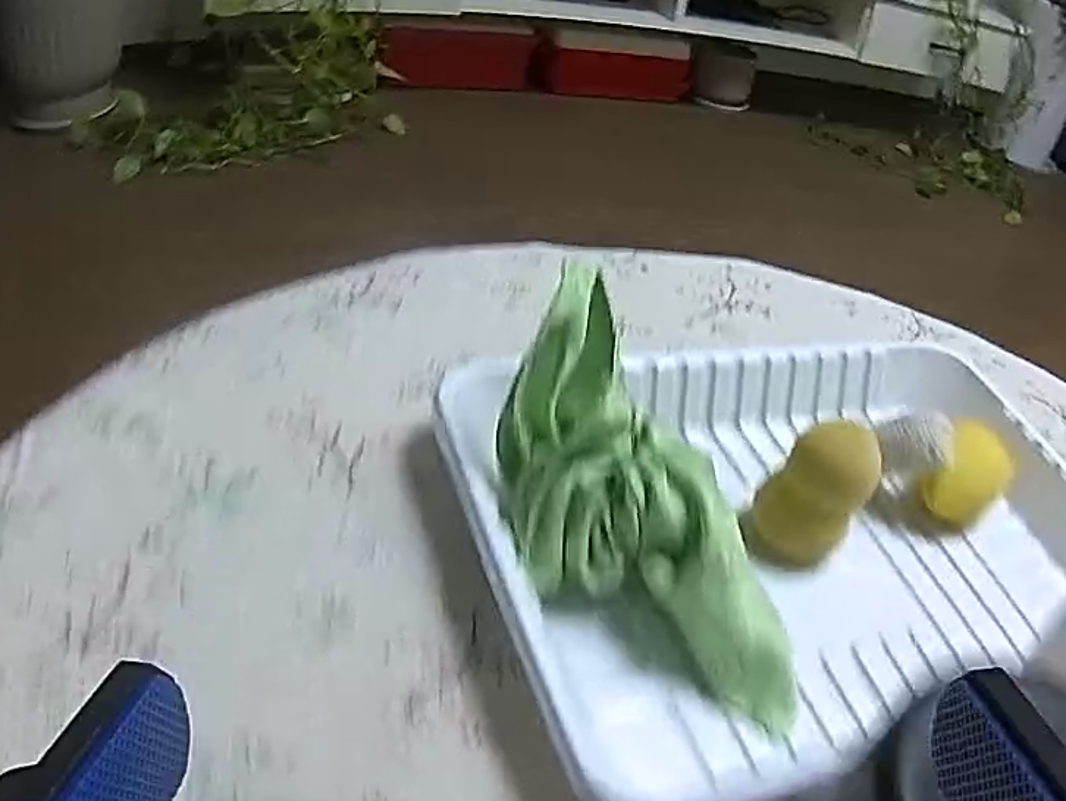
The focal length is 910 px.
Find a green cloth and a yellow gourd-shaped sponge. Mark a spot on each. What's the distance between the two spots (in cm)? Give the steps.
Green cloth: pixel (615, 509), depth ≈ 28.7 cm
Yellow gourd-shaped sponge: pixel (811, 496), depth ≈ 32.1 cm
Gap across the image ≈ 7.4 cm
Depth gap = 32.1 - 28.7 = 3.4 cm
Distance = √(gap across the image² + depth gap²) = √(7.4² + 3.4²) = 8.1 cm
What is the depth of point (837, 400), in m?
0.419
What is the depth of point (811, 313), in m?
0.494
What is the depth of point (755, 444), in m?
0.393
